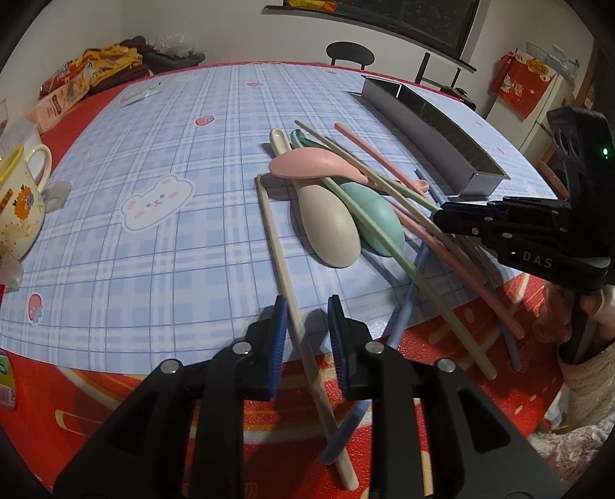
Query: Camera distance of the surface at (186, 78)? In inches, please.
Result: Roughly 13.9 inches
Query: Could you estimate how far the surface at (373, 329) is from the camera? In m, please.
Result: Roughly 0.131 meters
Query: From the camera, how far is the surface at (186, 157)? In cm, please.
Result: Roughly 19.6 centimeters
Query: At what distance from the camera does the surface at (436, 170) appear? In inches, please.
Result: Roughly 9.8 inches
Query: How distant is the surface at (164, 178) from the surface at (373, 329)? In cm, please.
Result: Roughly 20.5 centimeters
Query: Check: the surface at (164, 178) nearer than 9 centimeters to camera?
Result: No
